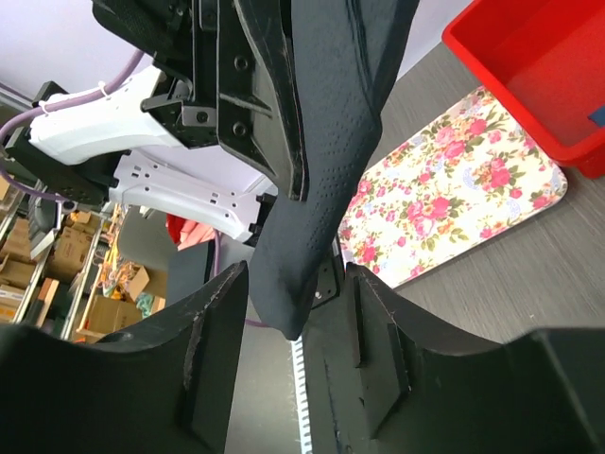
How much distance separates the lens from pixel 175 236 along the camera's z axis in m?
1.014

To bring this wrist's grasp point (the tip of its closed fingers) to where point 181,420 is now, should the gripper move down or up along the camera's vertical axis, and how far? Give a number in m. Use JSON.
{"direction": "down", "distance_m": 0.020}

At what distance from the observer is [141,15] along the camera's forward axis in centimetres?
22.1

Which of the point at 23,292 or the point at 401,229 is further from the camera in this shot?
the point at 23,292

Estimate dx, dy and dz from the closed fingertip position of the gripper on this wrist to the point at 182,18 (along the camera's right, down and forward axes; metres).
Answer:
(-0.071, -0.145, 0.075)

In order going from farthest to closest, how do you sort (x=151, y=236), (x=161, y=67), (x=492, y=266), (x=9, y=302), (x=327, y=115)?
(x=9, y=302) > (x=151, y=236) > (x=492, y=266) > (x=161, y=67) > (x=327, y=115)

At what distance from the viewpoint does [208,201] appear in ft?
1.665

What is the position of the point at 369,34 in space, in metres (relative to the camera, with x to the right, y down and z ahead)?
(0.015, -0.044, 0.084)

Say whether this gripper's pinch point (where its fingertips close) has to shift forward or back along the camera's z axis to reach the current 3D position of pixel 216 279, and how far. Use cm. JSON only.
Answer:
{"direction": "back", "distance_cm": 2.8}

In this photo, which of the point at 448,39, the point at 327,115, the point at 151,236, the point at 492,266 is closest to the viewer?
the point at 327,115

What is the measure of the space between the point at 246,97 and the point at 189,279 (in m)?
0.808

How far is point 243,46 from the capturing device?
0.549ft

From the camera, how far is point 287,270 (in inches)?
5.70

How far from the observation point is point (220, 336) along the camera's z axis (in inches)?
3.96

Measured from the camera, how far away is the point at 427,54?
63.4cm

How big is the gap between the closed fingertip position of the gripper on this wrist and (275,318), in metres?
0.026

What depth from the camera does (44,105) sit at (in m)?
0.384

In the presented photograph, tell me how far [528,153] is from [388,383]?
43.6cm

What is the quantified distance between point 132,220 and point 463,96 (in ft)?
5.329

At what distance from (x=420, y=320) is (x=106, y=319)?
322.7 centimetres

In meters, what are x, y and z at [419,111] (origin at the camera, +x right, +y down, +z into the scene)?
(0.186, -0.186, 0.594)

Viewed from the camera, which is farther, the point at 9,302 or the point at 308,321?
the point at 9,302

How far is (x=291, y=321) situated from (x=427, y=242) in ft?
1.201

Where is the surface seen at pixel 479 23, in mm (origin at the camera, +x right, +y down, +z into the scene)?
(237, -274, 493)

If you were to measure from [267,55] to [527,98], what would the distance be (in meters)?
0.446

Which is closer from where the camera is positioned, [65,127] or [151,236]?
[65,127]

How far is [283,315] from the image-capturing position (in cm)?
15.5
